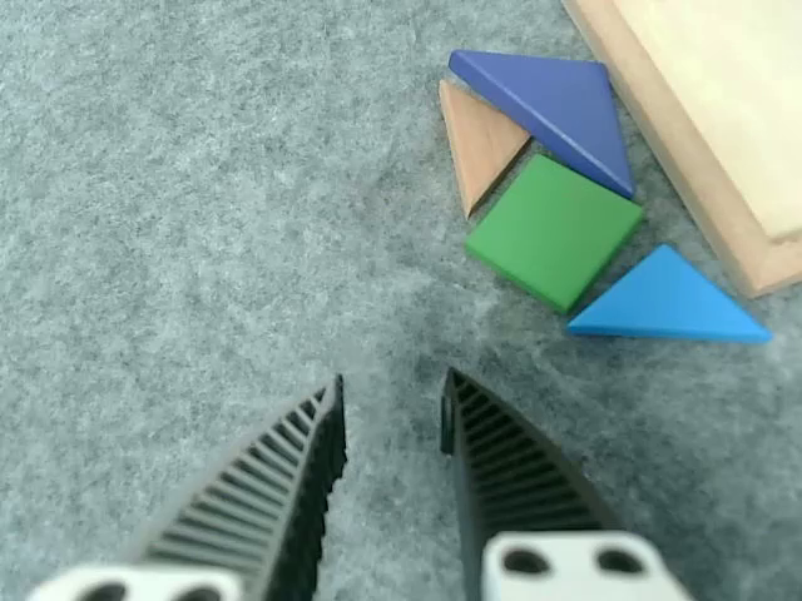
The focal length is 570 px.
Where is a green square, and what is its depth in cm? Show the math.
Position in the image: (554, 229)
Opposite edges: (501, 194), (608, 265)
Apparent span = √((608 - 501)² + (265 - 194)²) = 128 px
Physical span ≈ 3.3 cm
Depth = focal length × physical span / apparent span = 570 × 3.3 / 128 = 14.7 cm
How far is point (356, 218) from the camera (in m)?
0.173
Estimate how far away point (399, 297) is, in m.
0.163
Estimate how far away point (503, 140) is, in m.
0.164
